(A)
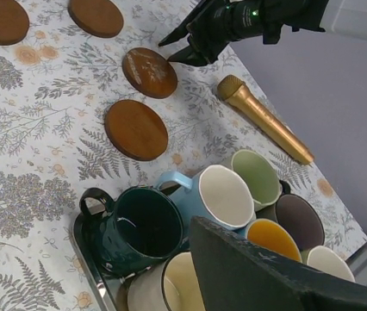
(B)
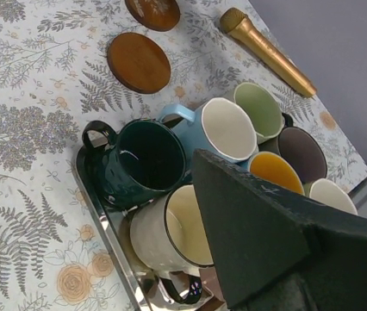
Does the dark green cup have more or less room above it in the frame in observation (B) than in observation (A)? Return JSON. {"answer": "less"}
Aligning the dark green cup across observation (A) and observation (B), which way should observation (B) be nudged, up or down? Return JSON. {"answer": "down"}
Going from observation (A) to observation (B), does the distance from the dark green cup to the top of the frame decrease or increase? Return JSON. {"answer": "decrease"}
